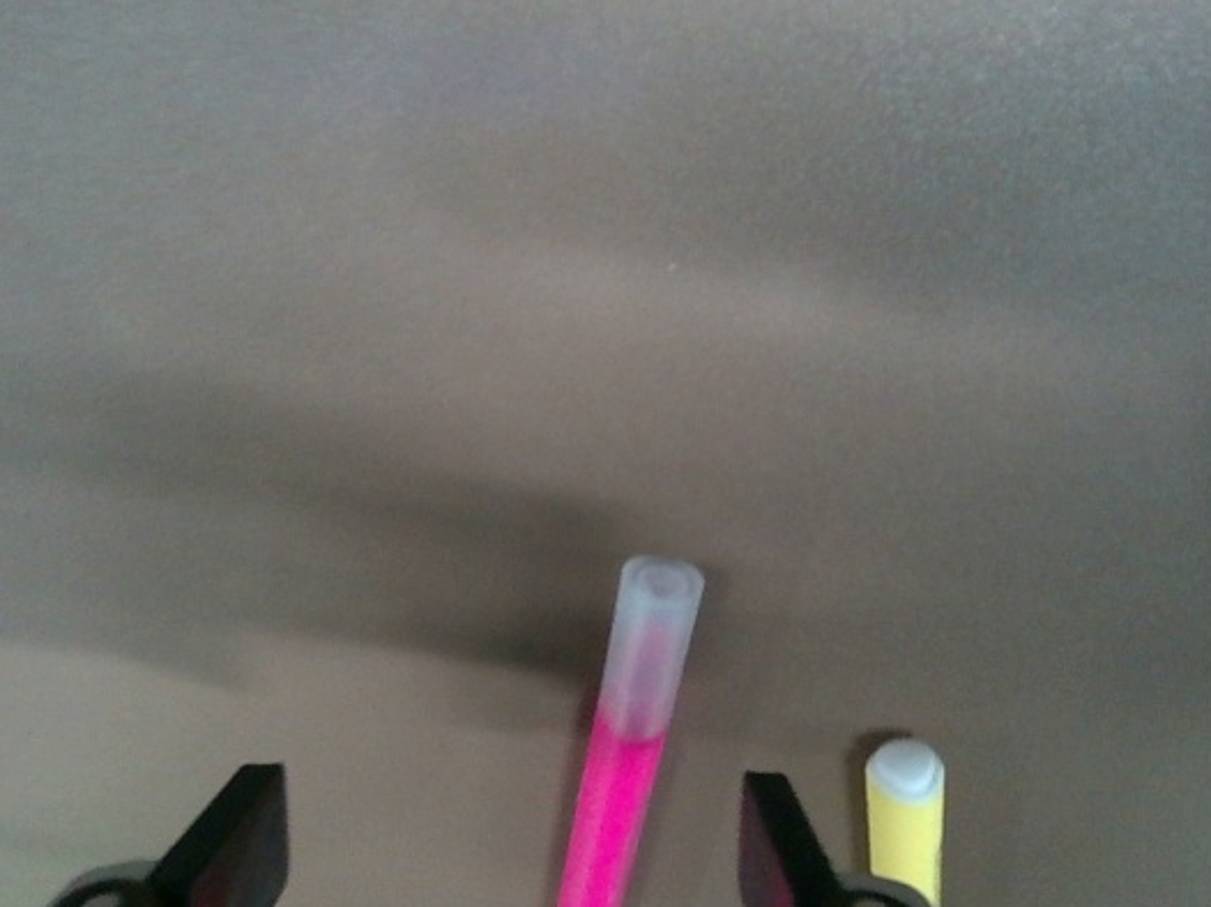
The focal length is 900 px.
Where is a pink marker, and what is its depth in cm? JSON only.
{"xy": [613, 825], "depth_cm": 19.6}
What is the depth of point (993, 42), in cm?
12.2
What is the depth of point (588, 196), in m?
0.136
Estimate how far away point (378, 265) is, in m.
0.144
